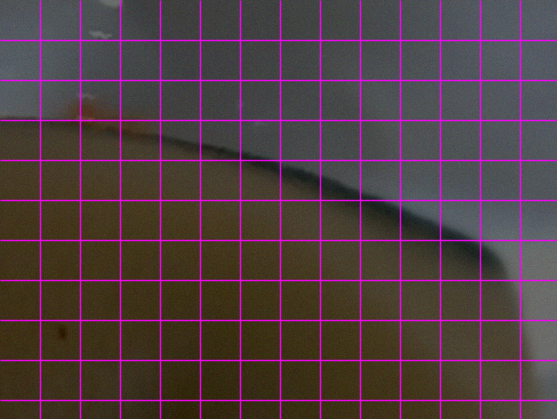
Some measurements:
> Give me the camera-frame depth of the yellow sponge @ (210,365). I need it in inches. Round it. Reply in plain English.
Its depth is about 3 inches.
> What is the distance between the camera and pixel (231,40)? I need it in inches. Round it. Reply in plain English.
It's about 5 inches away.
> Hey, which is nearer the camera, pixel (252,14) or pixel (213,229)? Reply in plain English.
That would be pixel (213,229).
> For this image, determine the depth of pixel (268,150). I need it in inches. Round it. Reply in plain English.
I'd say 6 inches.
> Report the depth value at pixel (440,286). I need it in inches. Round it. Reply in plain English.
It's roughly 3 inches from the lens.
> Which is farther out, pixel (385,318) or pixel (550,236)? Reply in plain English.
Looks like pixel (550,236).
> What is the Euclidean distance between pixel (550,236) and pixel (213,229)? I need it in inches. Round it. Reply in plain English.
My estimate is 5 inches.
